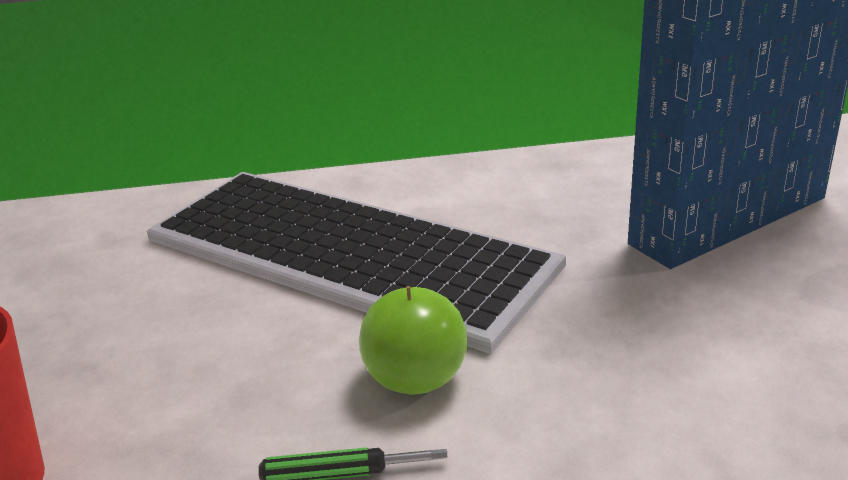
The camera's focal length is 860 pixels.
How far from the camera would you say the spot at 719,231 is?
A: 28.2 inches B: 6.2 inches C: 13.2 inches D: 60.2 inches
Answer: A: 28.2 inches
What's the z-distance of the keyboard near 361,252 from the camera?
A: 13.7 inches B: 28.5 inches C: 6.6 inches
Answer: B: 28.5 inches
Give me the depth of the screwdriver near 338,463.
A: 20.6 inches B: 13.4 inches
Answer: A: 20.6 inches
